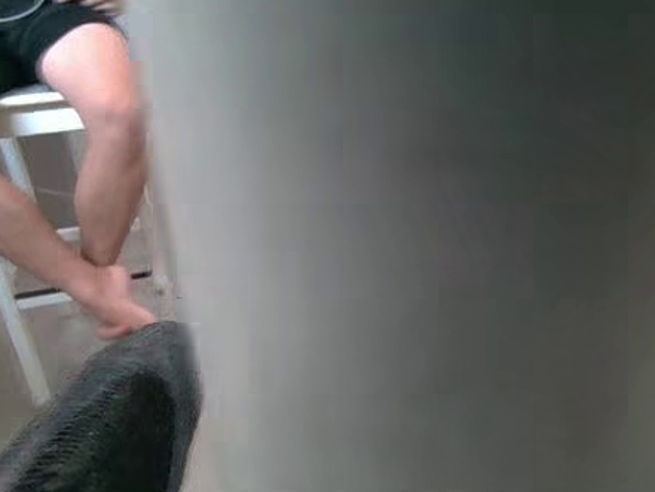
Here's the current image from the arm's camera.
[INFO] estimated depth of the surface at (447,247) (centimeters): 5
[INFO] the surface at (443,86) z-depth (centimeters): 4
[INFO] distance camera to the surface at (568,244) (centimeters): 4
